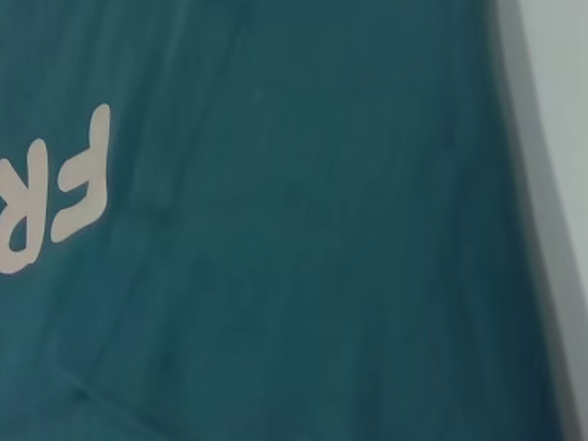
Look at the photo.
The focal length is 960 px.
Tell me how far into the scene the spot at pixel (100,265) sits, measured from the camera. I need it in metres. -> Its depth is about 0.319 metres.
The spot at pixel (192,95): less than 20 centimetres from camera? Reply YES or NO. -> NO.
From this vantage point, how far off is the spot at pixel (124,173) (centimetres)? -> 32.5 centimetres, roughly.
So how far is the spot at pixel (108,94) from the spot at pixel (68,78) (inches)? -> Close to 1.1 inches.
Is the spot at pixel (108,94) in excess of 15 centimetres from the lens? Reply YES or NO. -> YES.
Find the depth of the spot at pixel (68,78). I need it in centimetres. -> Looks like 36.1 centimetres.
